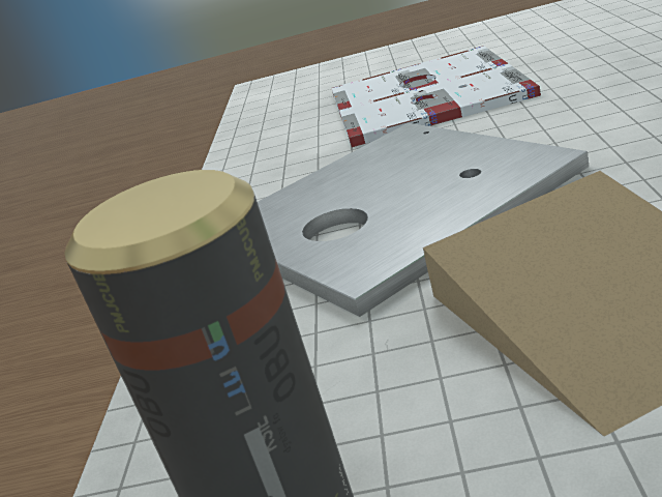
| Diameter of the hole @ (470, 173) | 1.4 centimetres |
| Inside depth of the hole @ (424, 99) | 0.4 centimetres |
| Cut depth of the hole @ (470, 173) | 0.6 centimetres |
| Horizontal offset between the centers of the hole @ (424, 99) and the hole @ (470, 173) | 18.0 centimetres |
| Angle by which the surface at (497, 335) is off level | 90 deg |
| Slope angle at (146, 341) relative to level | 90 deg |
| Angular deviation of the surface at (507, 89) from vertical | 88 deg |
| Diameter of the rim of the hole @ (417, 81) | 3.5 centimetres |
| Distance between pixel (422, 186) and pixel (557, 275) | 15.3 centimetres |
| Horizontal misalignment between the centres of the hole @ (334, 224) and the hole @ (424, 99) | 22.3 centimetres |
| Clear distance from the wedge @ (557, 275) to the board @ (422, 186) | 2.0 centimetres |
